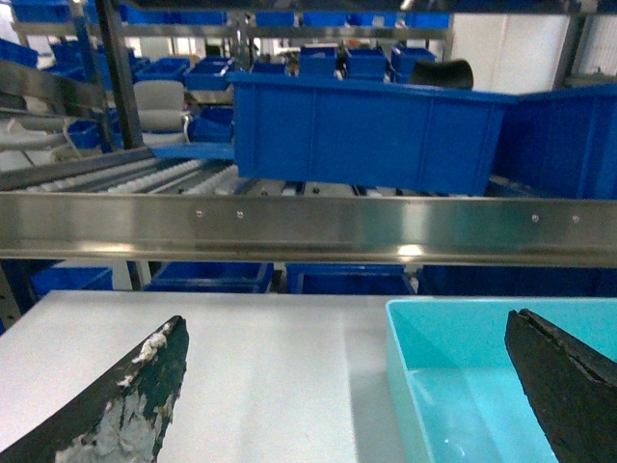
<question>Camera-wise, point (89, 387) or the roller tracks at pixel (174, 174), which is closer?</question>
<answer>point (89, 387)</answer>
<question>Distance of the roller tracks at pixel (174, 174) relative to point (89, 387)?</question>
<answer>93.7 centimetres</answer>
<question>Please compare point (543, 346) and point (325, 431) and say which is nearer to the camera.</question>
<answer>point (543, 346)</answer>
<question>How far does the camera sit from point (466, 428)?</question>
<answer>41.0 centimetres</answer>
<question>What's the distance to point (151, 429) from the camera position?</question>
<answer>8.3 centimetres</answer>
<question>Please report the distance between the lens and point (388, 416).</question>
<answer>42.1 centimetres</answer>
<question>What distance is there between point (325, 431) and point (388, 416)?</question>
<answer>7.0 centimetres</answer>
